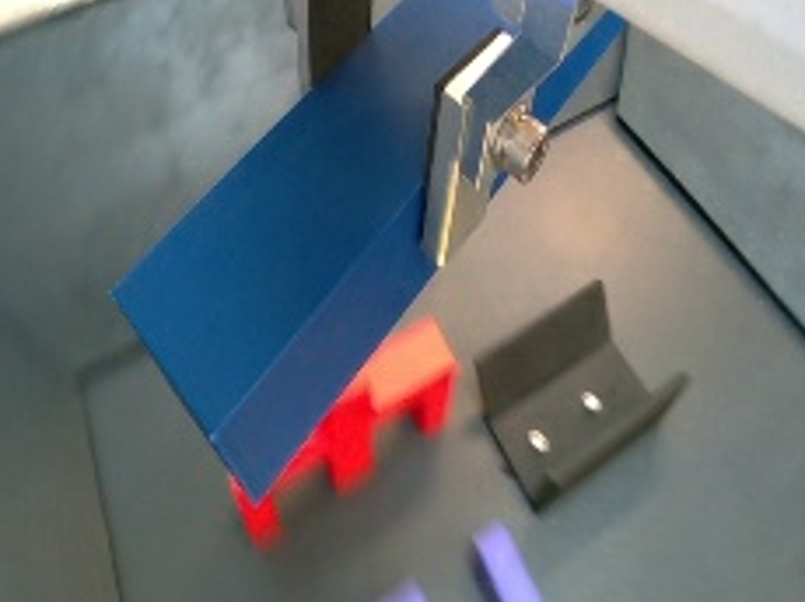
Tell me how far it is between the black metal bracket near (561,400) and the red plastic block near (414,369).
0.133 m.
